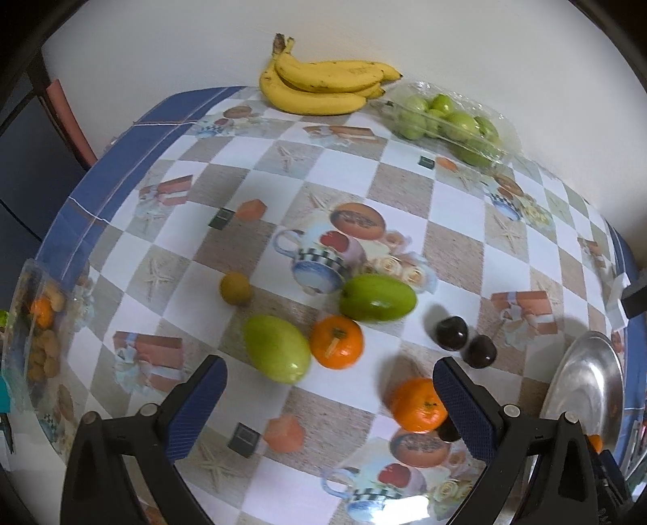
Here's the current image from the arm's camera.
### Do you know how wide the green mango at (371,296) is?
a: 19 mm b: 32 mm
b

### longest dimension the green mango at (371,296)
a: 27 mm b: 55 mm c: 38 mm d: 19 mm
b

### i need the depth for the green apple at (464,126)
a: 708 mm b: 136 mm c: 236 mm d: 409 mm
c

### Depth to the green mango at (371,296), please.
a: 99 mm b: 164 mm
b

